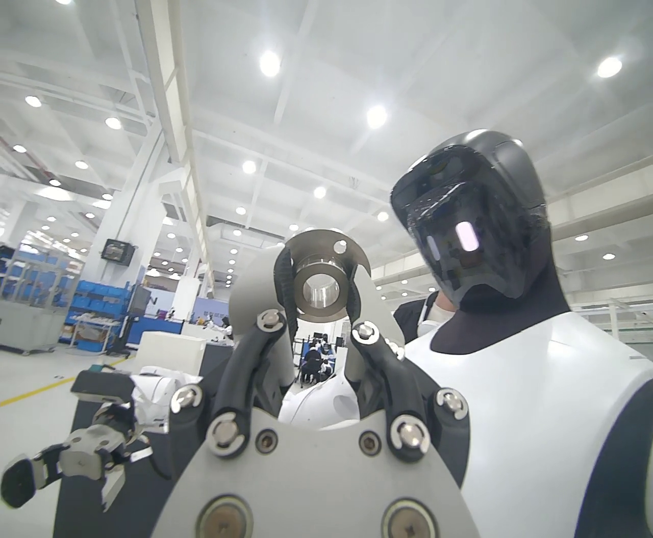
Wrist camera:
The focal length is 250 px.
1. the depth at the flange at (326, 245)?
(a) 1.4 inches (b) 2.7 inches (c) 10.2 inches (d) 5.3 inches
(d)
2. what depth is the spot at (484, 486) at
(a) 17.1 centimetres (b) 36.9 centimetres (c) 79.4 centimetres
(a)
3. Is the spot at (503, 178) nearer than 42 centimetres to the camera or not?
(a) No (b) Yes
(b)
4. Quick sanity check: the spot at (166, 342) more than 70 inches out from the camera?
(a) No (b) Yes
(a)
